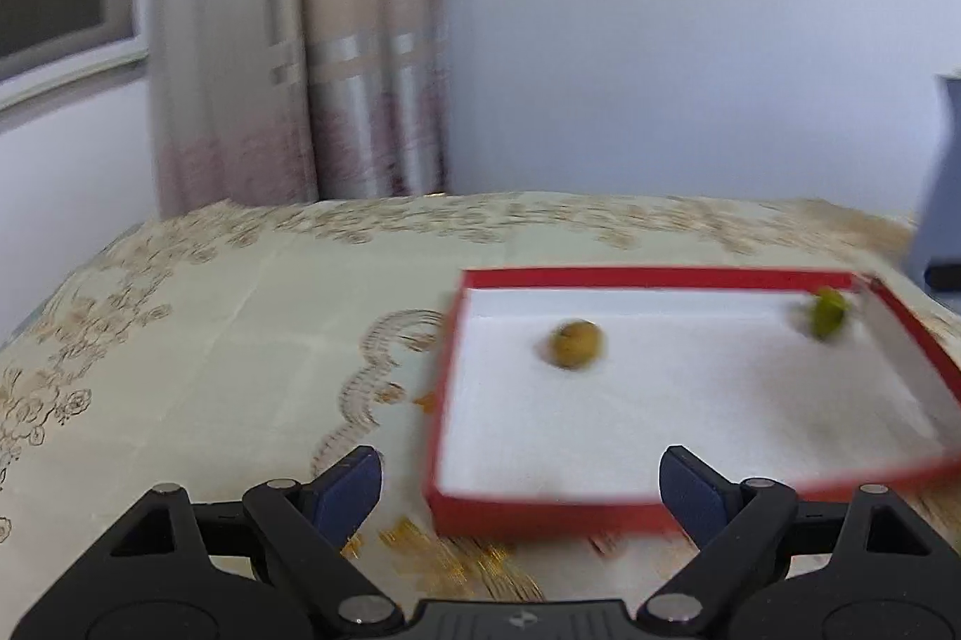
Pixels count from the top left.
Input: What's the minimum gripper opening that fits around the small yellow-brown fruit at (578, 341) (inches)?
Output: Roughly 1.2 inches.
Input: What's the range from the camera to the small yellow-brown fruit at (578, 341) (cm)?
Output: Roughly 29.6 centimeters.
